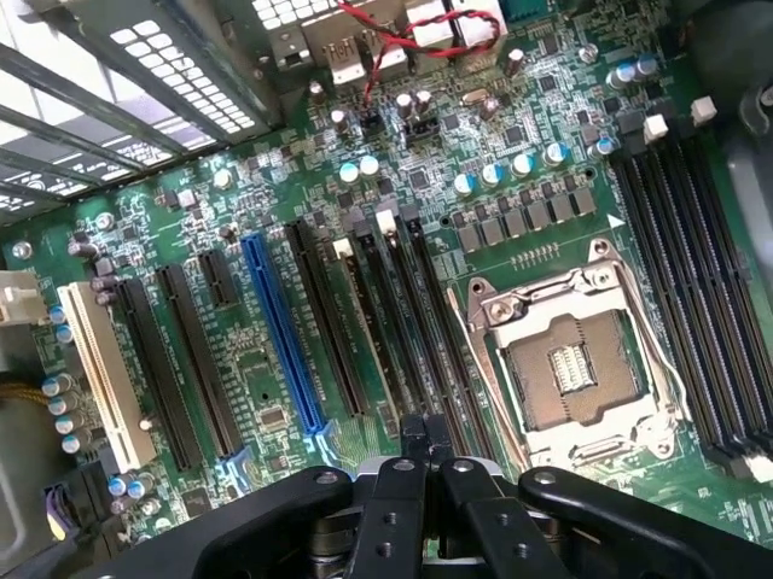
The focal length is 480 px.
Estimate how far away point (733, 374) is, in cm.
20.4
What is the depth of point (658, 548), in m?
0.08
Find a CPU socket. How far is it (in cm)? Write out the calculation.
Pixel: (581, 374)
Endpoints: (545, 279), (602, 457)
Apparent size = √((602 - 545)² + (457 - 279)²) = 187 px
Real size ≈ 8.3 cm
Depth = focal length × real size / apparent size = 480 × 8.3 / 187 = 21.3 cm
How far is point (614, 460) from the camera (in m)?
0.21
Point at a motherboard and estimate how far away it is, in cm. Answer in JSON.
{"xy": [277, 399], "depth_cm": 21.7}
